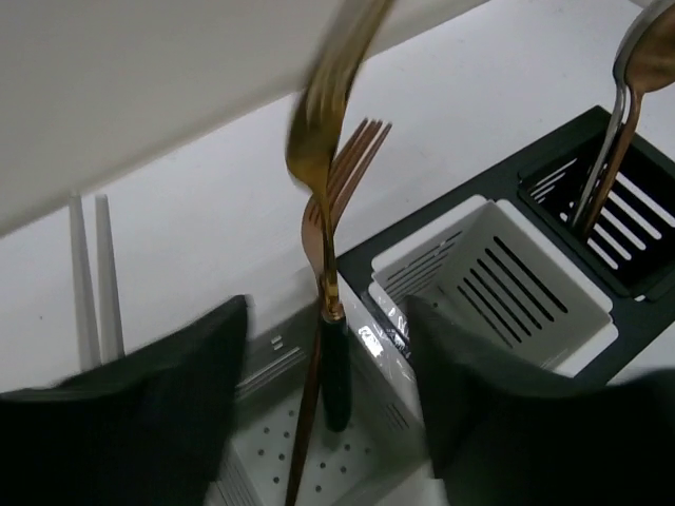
Quick one: lateral offset from the jaws to the dark green handle located at (335, 364), in cm? Answer: 0.4 right
Quick one: lateral offset from the jaws to the gold fork located at (345, 174), in cm? Answer: 0.8 right
Along the line the hand is pointing, how far ahead of the fingertips does the gold fork located at (345, 174) lie, in cm? Answer: 3.7
